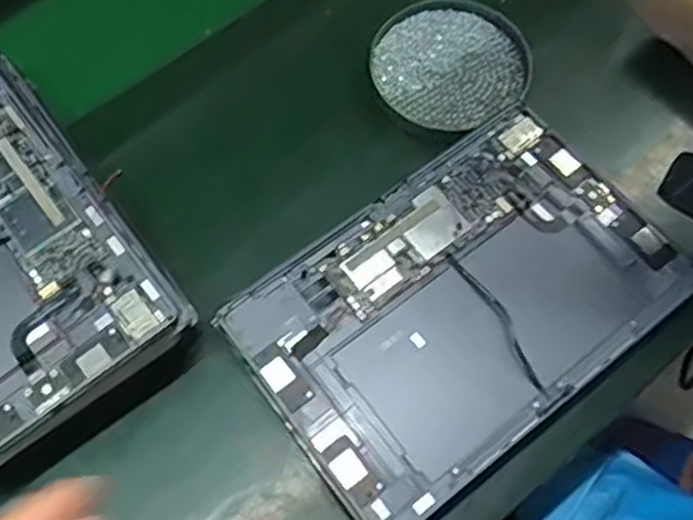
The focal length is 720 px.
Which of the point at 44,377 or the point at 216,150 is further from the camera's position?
the point at 216,150

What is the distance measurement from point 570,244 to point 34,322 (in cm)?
34.3

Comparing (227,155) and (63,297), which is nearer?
(63,297)

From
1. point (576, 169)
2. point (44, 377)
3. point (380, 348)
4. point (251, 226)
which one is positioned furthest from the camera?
point (251, 226)

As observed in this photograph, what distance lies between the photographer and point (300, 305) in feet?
1.51

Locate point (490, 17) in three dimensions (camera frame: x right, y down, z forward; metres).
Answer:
(0.117, -0.196, 0.592)

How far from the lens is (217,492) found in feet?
1.45

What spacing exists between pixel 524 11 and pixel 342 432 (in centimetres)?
40.9

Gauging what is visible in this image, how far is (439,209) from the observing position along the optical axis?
49.7 cm

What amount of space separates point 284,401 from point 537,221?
20.8cm

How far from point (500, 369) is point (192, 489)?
0.664ft

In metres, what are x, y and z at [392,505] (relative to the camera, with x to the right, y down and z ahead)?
(0.025, 0.137, 0.409)

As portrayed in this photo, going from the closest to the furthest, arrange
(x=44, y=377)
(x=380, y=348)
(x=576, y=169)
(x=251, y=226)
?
(x=44, y=377), (x=380, y=348), (x=576, y=169), (x=251, y=226)

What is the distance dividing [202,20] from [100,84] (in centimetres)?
14.1

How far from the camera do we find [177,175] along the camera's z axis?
552 mm

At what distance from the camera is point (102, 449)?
1.503ft

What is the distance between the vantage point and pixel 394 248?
47.9 cm

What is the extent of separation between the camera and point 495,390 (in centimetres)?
44.0

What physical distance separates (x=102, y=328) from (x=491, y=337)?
237 millimetres

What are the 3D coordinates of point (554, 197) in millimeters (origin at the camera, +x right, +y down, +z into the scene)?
(141, -43, 500)

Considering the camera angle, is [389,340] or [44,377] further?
[389,340]

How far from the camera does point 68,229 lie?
445 millimetres

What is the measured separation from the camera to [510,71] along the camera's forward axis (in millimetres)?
588
